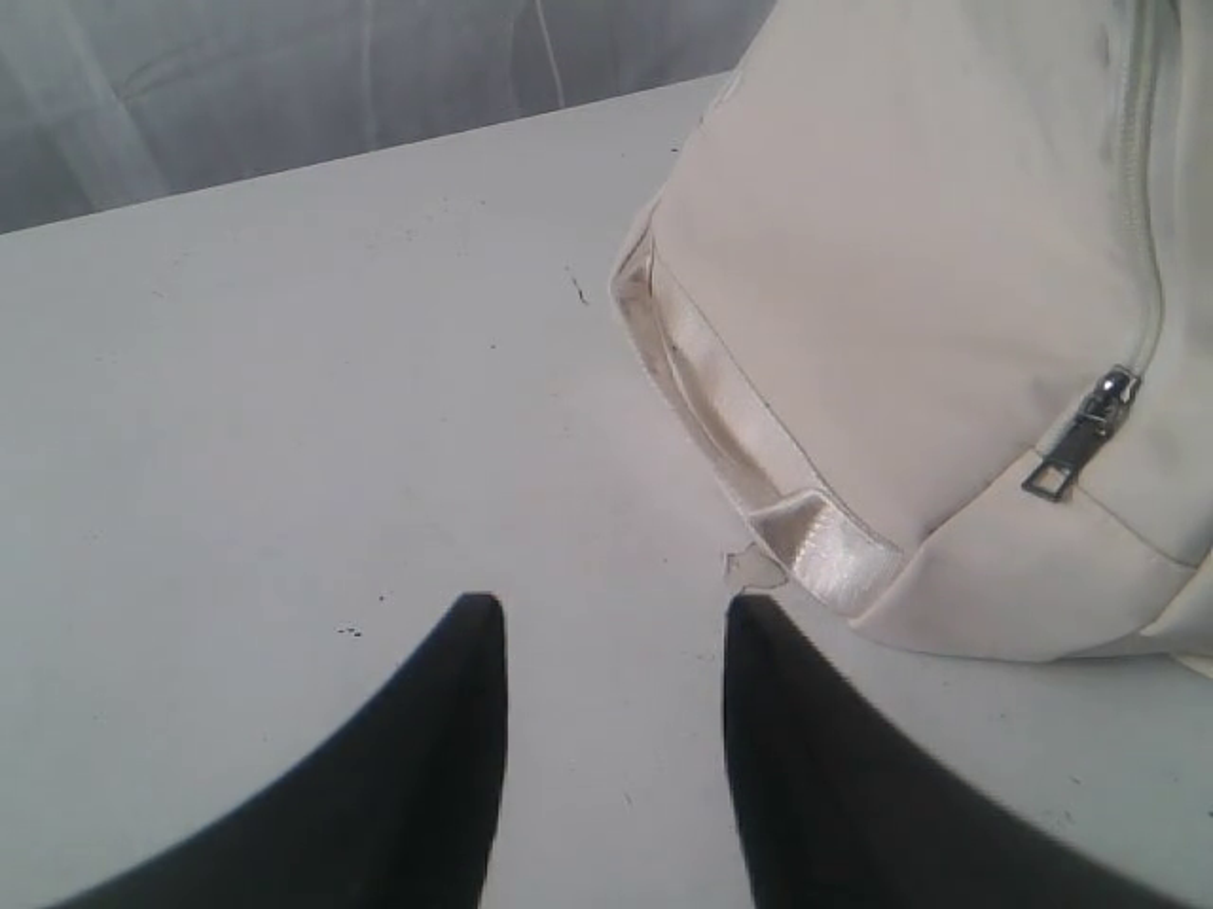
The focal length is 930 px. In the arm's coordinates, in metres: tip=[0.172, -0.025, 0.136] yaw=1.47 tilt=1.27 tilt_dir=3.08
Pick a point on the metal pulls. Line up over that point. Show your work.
Metal pulls: at (1085, 432)
Spot straight below the gripper: below the picture
Offset right in the picture ≈ 0.117 m
Offset up in the picture ≈ 0.117 m
Picture right, in the arm's axes = (cos(yaw), sin(yaw)) = (cos(1.47), sin(1.47)) = (0.101, 0.995)
Picture up, in the arm's axes = (-sin(yaw), cos(yaw)) = (-0.995, 0.101)
Move = offset right · picture right + offset up · picture up = 0.117 · (0.101, 0.995) + 0.117 · (-0.995, 0.101) = (-0.105, 0.128) m
Target = tip + move = (0.172, -0.025) + (-0.105, 0.128) = (0.067, 0.103) m
Distance to move = √((-0.105)² + 0.128²) = 0.166 m
Lined up already (within 0.02 m)? 0.166 ≥ 0.02, so no
